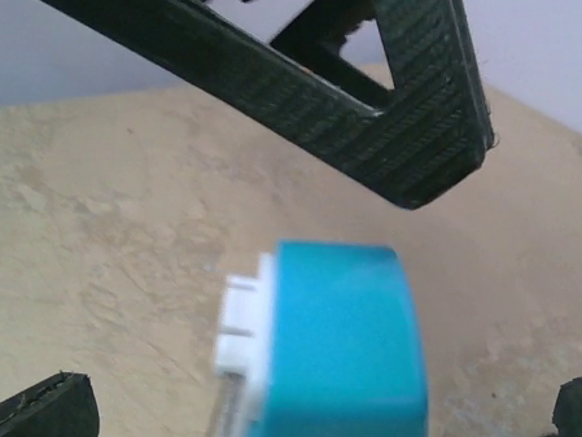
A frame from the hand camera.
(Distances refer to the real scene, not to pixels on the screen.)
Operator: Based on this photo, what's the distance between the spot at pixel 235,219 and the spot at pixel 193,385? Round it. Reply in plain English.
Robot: Looks like 16 cm.
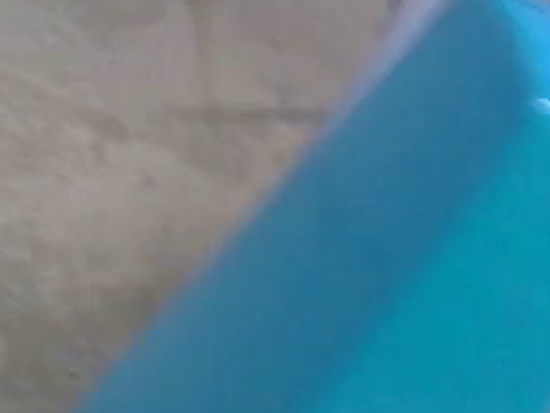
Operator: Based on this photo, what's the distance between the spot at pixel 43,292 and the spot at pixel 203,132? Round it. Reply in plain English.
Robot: Looks like 16 cm.
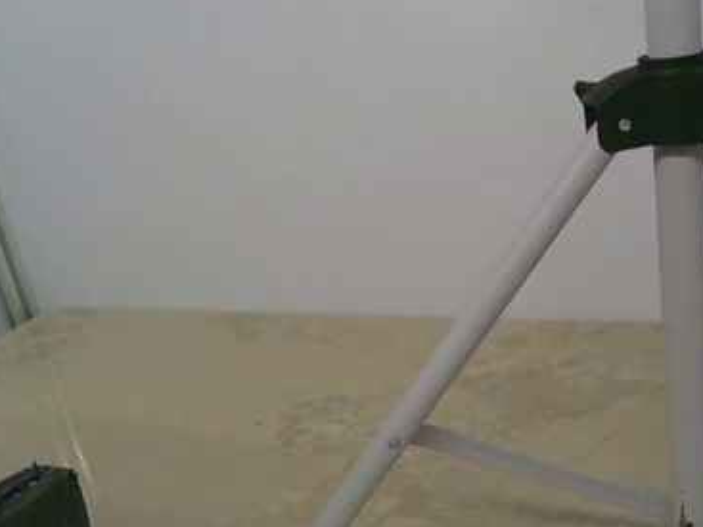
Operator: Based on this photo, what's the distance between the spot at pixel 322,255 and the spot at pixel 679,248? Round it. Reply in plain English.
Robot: Looks like 49 cm.
